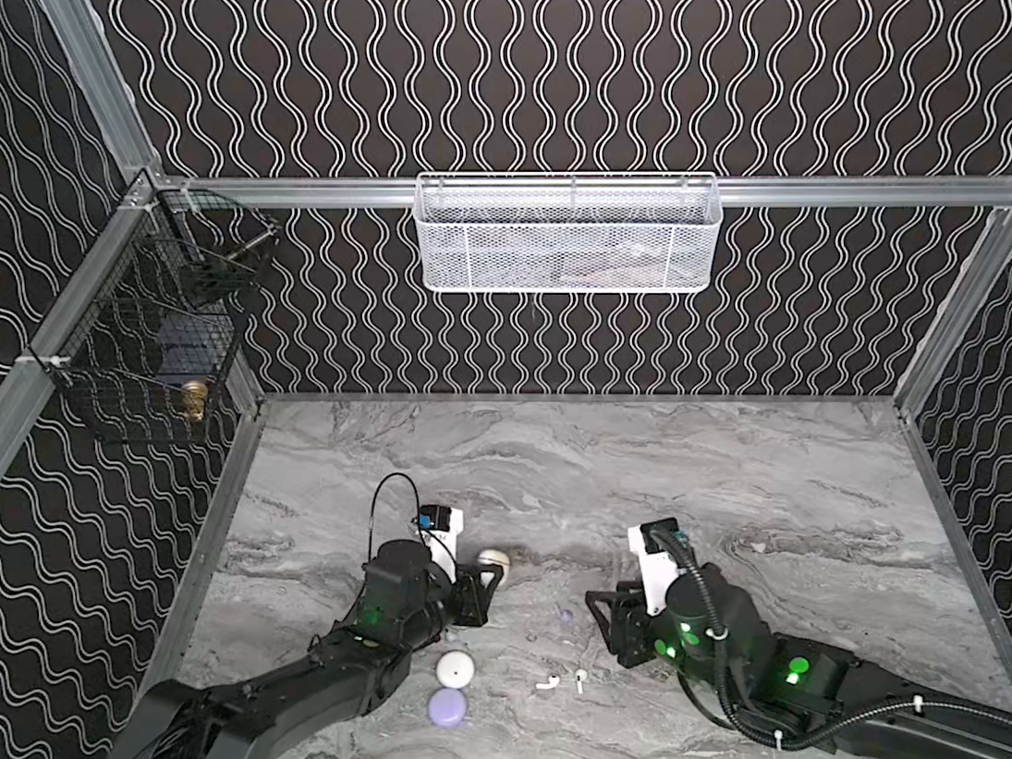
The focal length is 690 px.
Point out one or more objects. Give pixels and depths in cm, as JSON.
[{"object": "purple round earbud case", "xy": [448, 705], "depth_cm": 87.4}, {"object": "black wire basket", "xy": [146, 336], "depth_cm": 95.2}, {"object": "white wire mesh basket", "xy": [624, 240], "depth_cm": 96.7}]
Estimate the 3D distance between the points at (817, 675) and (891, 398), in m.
0.858
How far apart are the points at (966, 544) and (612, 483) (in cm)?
56.9
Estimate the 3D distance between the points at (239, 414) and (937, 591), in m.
1.180
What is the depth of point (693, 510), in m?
1.084
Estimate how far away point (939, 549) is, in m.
1.035
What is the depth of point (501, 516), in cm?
106.9
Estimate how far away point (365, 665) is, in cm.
64.2
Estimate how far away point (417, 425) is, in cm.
120.3
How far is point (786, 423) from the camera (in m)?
1.200
